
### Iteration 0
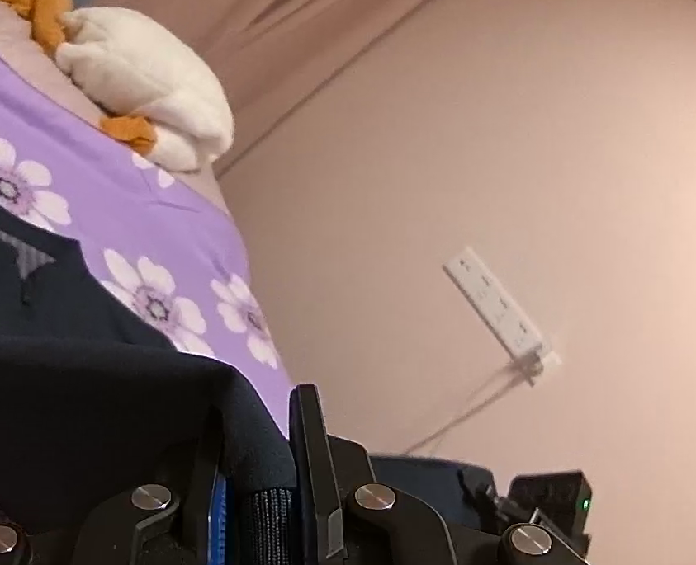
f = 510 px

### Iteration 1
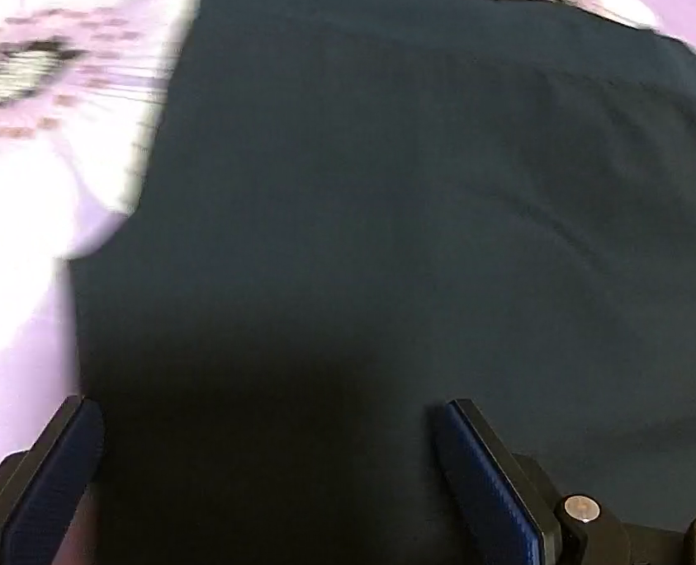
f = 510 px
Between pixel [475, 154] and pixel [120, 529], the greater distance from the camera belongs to pixel [475, 154].
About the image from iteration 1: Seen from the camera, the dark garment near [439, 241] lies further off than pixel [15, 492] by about 8.9 centimeters.
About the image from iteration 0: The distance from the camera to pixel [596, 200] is 126.4 centimeters.
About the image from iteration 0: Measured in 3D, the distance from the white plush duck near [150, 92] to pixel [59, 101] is 21.4 centimeters.
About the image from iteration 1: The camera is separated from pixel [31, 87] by 16.9 centimeters.
